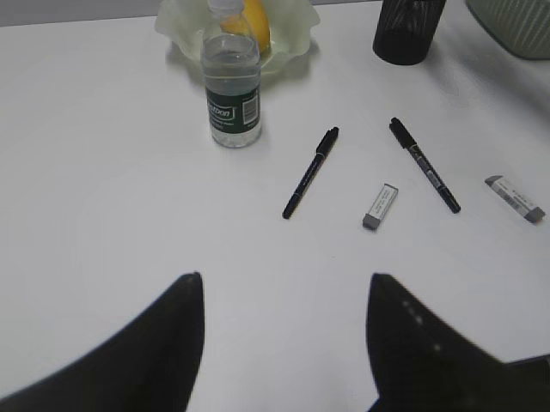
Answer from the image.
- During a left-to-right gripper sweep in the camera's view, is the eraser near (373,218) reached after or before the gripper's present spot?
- after
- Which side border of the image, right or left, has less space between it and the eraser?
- right
